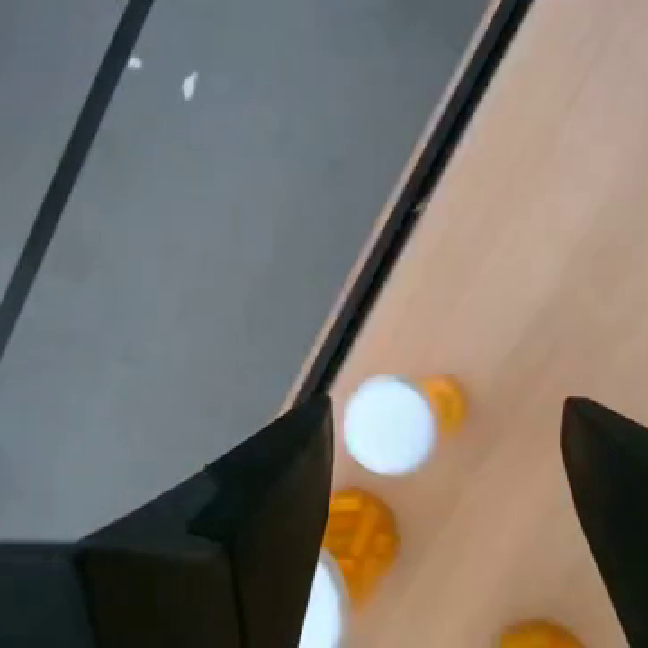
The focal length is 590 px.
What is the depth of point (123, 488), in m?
1.361
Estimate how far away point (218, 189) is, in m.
1.304
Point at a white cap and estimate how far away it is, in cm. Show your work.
Position in the image: (389, 416)
Endpoints: (390, 377), (390, 474)
Apparent span = 474 - 377 = 97 px
Actual span ~ 2.6 cm
Depth = focal length * actual span / apparent span = 590 * 2.6 / 97 = 15.8 cm
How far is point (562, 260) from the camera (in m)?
0.203
